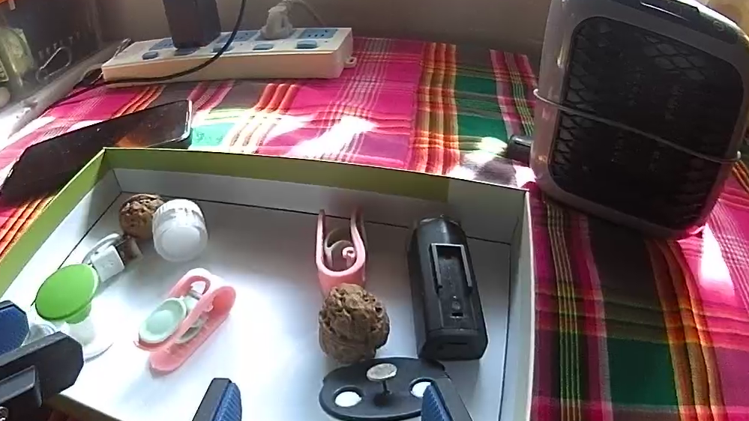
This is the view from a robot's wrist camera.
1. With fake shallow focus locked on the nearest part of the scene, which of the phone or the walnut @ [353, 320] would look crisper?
The walnut
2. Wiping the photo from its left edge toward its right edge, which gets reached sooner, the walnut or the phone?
The phone
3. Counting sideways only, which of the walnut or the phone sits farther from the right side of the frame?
The phone
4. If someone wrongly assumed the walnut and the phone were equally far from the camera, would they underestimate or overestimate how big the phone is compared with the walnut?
Underestimate
